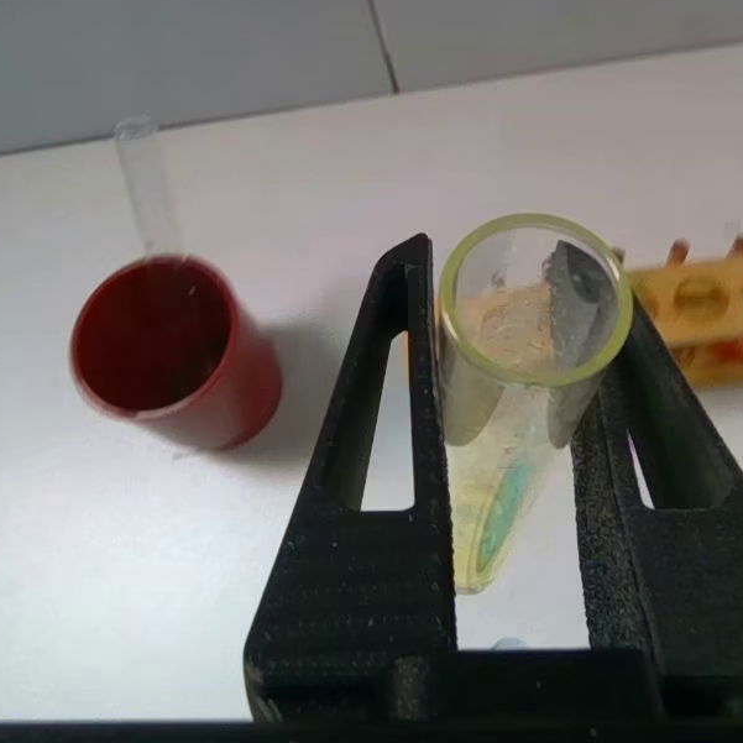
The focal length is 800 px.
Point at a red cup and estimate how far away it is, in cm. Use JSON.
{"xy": [171, 349], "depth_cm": 44.1}
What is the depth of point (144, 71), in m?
0.483
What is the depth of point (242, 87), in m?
0.505
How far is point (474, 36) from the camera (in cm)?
47.9
